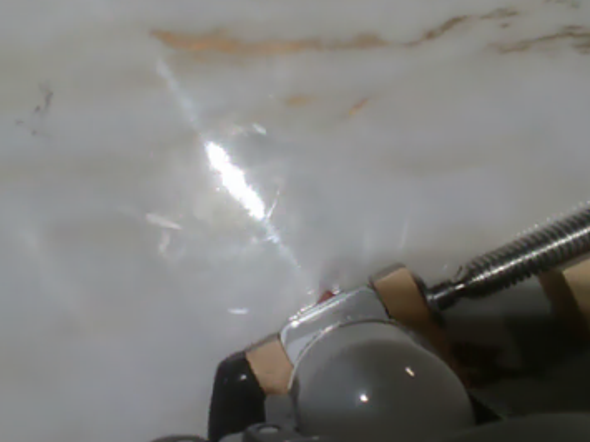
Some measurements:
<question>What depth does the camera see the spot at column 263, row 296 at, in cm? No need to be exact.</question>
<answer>31 centimetres</answer>
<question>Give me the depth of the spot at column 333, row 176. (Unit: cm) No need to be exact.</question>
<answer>31 centimetres</answer>
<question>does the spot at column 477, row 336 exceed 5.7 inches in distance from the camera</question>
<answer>yes</answer>
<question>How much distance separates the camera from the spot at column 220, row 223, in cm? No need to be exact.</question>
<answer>31 centimetres</answer>
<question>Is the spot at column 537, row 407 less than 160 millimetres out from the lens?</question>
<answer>no</answer>
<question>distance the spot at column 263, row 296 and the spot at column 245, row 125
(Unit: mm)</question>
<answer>72 millimetres</answer>
